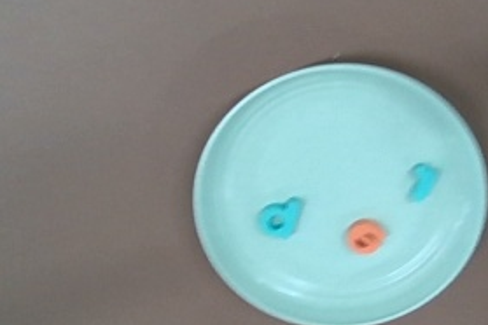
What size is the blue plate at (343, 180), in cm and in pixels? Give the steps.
Real size: about 19.6 cm
Opposite edges: (200, 236), (481, 156)
Apparent size = sqrt((481 - 200)^2 + (236 - 156)^2) = 292 px
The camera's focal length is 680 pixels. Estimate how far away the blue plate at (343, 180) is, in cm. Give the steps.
Distance = focal length * real size / apparent size = 680 * 19.6 / 292 = 45.6 cm
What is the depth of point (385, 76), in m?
0.423
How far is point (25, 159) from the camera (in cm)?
47.8
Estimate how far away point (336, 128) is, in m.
0.455
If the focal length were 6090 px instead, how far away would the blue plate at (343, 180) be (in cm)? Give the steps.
Distance = focal length * real size / apparent size = 6090 * 19.6 / 292 = 408.8 cm
